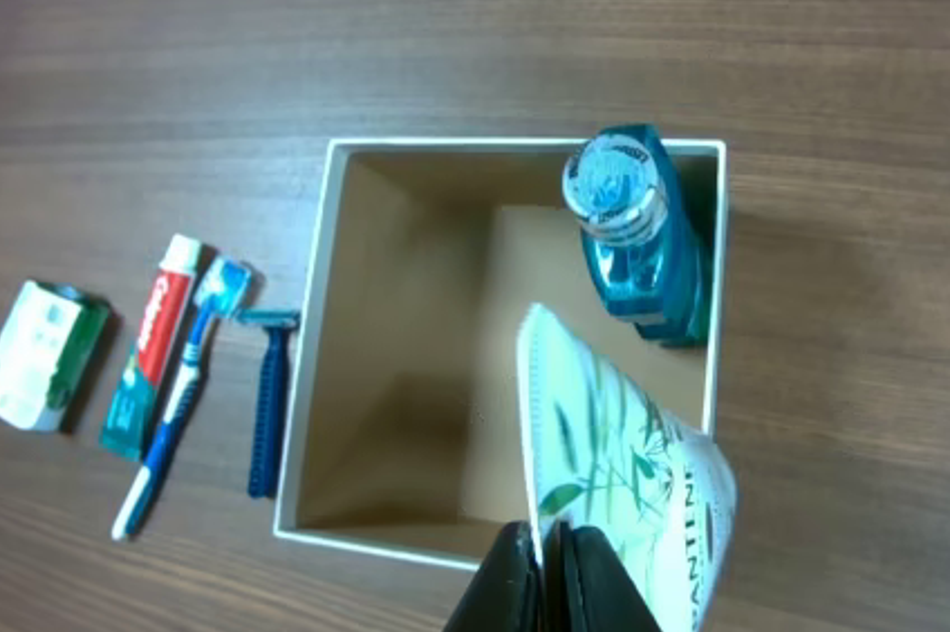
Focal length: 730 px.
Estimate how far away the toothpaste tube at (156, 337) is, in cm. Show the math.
Real size ≈ 14.4 cm
Endpoints: (118, 453), (190, 238)
Size in pixels = √((190 - 118)² + (453 - 238)²) = 227 px
Depth = focal length · real size / size in pixels = 730 · 14.4 / 227 = 46.3 cm
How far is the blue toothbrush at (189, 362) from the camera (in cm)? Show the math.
Real size ≈ 18.6 cm
Endpoints: (112, 538), (234, 261)
Size in pixels = √((234 - 112)² + (538 - 261)²) = 303 px
Depth = focal length · real size / size in pixels = 730 · 18.6 / 303 = 44.8 cm
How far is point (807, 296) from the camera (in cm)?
38.3
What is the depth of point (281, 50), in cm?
48.8
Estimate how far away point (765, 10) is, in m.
0.414
